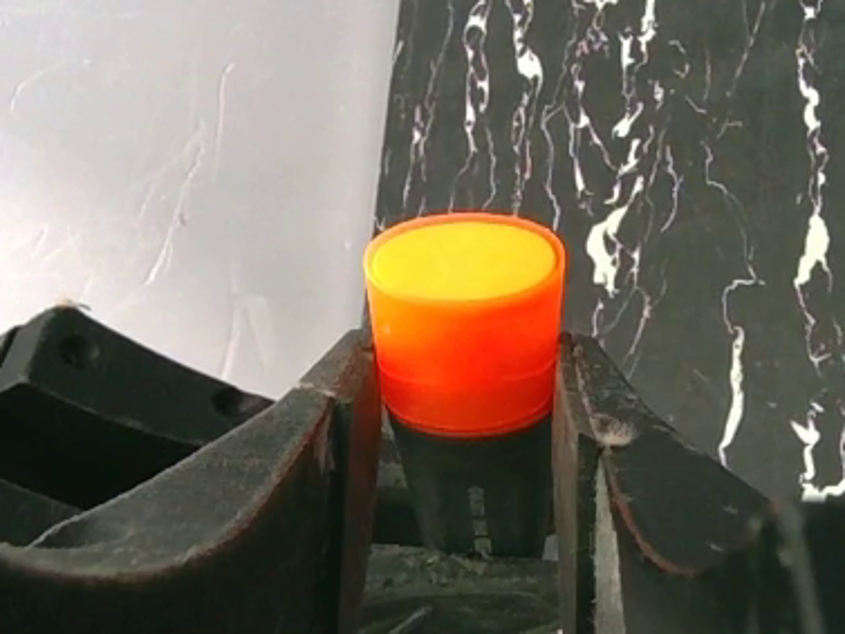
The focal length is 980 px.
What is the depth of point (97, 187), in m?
0.619
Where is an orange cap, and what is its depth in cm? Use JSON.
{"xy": [465, 267], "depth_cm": 13.8}
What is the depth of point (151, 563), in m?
0.062
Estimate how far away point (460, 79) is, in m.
0.623
